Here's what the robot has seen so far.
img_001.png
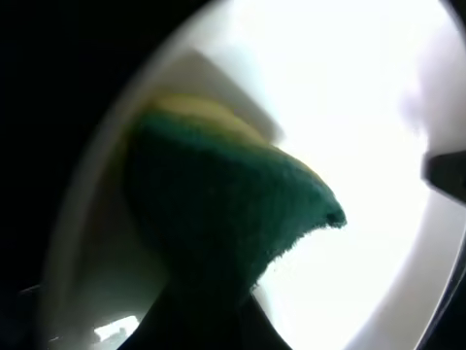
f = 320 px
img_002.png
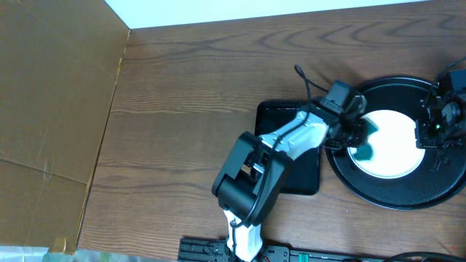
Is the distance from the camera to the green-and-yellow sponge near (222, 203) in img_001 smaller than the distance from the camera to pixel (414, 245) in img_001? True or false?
true
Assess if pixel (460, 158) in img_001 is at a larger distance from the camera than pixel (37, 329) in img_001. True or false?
true
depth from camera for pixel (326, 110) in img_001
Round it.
Roughly 12 cm.
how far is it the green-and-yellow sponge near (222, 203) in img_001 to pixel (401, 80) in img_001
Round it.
It comes to 10 cm.
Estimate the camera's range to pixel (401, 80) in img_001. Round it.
Maybe 14 cm.
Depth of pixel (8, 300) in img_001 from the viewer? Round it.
I'd say 8 cm.
